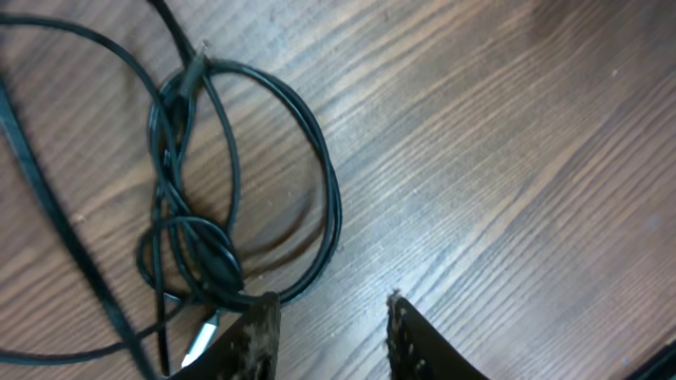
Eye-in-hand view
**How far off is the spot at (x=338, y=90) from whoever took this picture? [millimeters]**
About 200mm

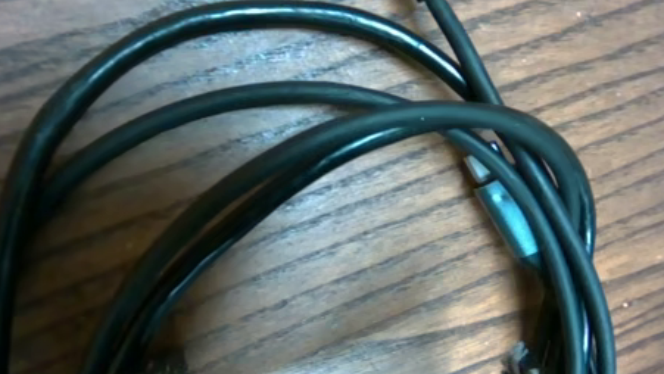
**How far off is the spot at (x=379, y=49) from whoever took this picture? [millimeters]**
About 107mm

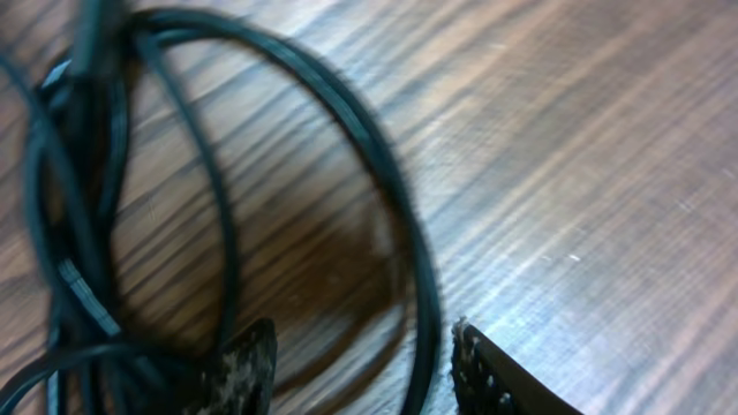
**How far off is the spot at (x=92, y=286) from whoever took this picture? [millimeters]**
About 96mm

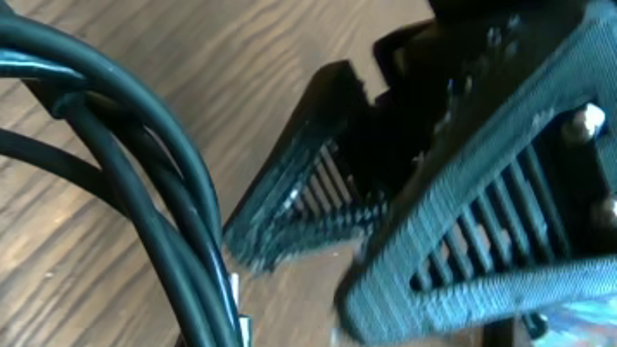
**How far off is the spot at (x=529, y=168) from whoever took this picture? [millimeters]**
About 129mm

